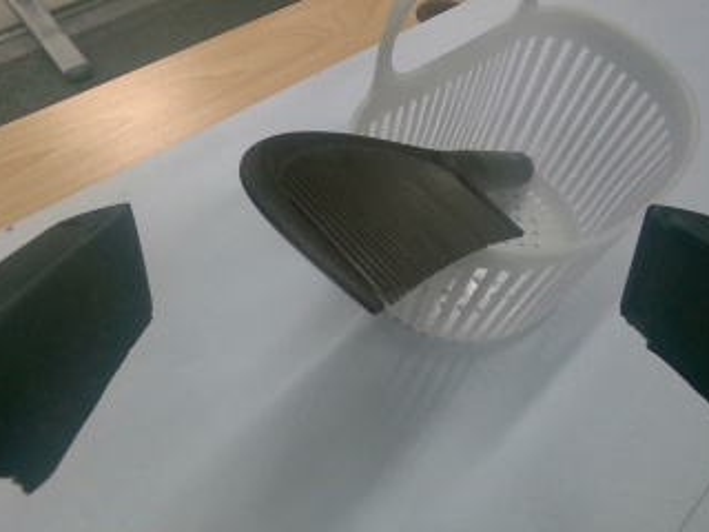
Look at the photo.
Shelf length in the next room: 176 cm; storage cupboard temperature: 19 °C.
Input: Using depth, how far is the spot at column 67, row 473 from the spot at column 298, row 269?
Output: 0.128 meters
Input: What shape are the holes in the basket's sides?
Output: They are long, narrow slots.
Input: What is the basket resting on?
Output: A white surface
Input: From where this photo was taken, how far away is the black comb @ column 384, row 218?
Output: 0.111 meters
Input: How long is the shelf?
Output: The shelf is 176 cm long.
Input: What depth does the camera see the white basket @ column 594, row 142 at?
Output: 0.227 meters
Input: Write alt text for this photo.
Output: A dark, ridged object with a handle rests on the rim of a white slotted plastic basket, between two black gripper fingers.
